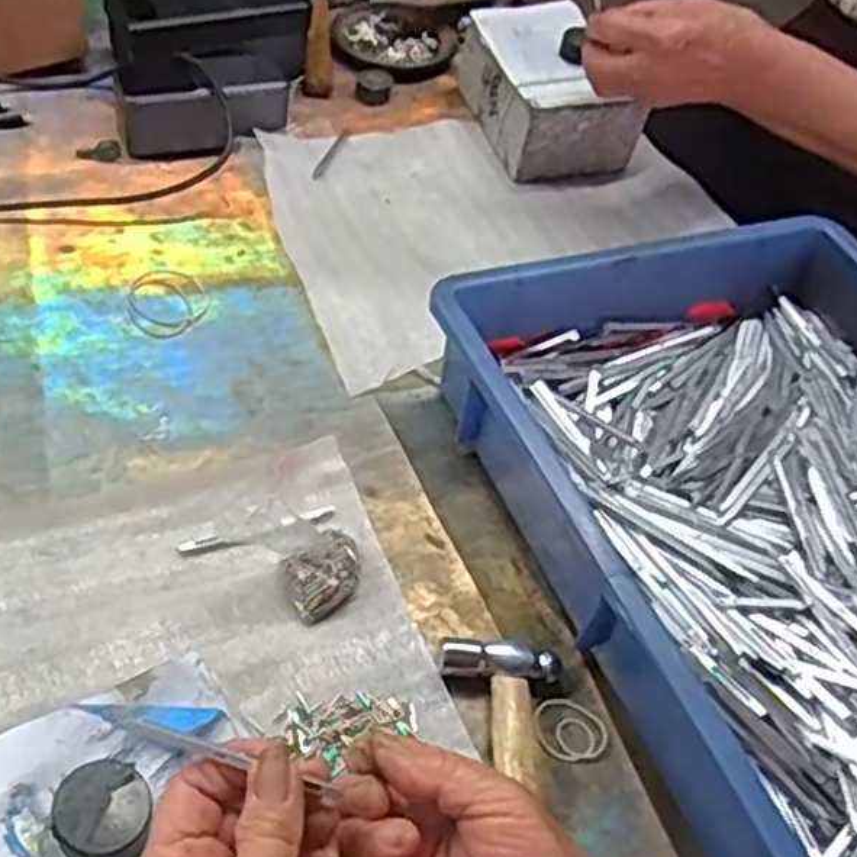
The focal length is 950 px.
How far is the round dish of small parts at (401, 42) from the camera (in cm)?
88.4
